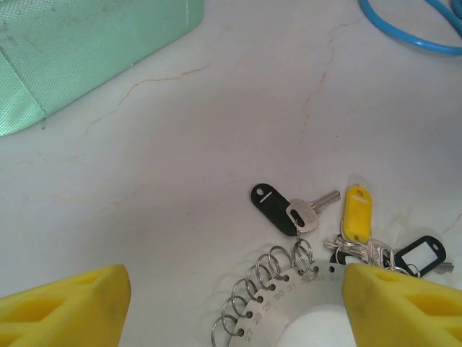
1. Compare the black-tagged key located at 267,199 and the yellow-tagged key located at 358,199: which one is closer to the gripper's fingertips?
the black-tagged key
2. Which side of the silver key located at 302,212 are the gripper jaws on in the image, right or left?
left
